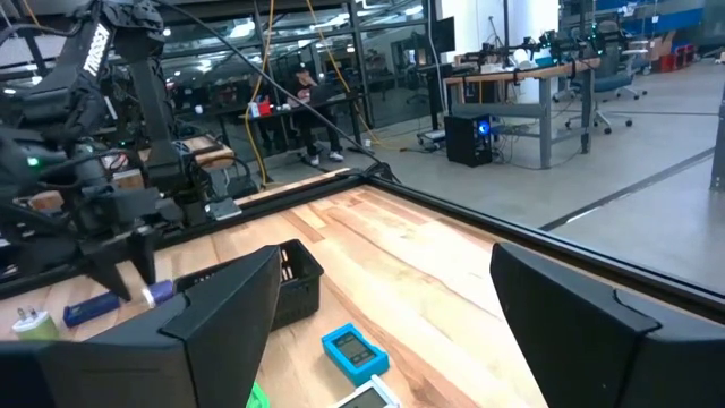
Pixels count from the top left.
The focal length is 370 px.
please estimate depth for the surface at (585,162)
In feet, please.

10.4 feet.

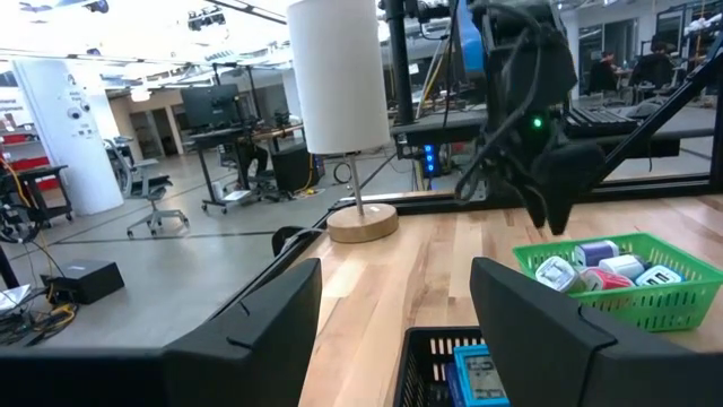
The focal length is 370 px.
please estimate depth for the surface at (244,107)
In feet, please.

13.2 feet.

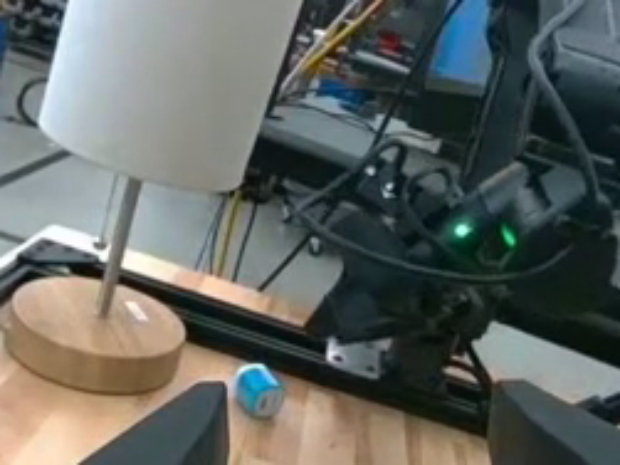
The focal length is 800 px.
please estimate depth for the surface at (295,142)
In feet, please.

3.4 feet.

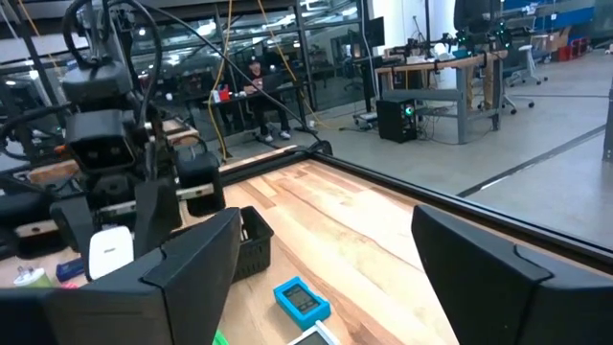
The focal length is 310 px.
please estimate depth for the surface at (440,209)
In feet, please.

1.6 feet.

